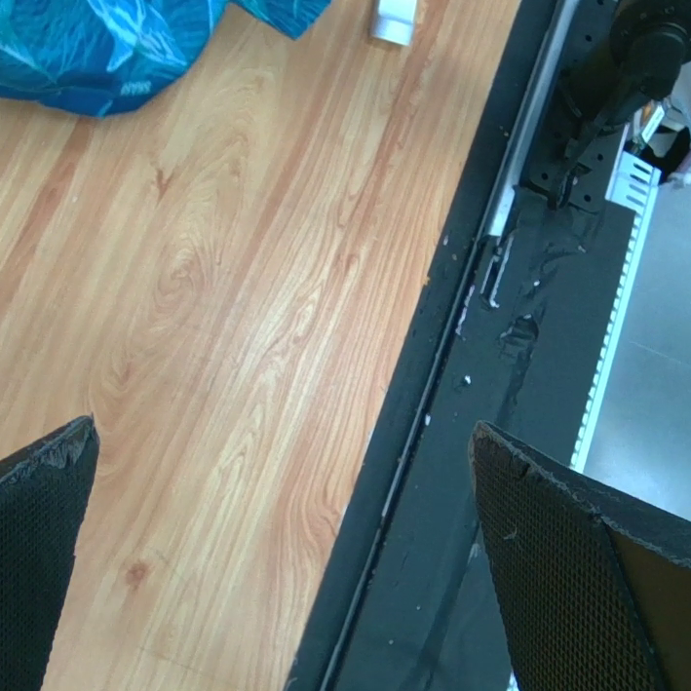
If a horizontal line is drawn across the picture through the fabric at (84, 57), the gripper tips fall below it.
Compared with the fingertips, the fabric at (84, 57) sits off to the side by 0.12 meters left.
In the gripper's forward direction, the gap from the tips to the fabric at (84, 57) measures 0.30 meters.
